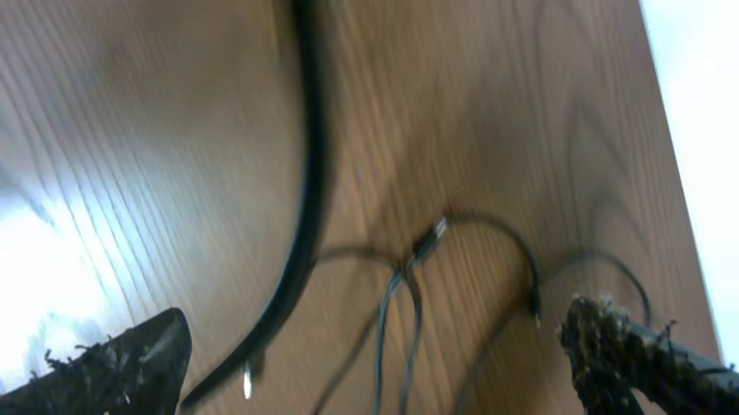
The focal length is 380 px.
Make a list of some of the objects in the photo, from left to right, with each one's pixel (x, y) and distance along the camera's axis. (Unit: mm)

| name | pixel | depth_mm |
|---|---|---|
| black cable | [293, 280] | 304 |
| black cable | [426, 243] | 333 |

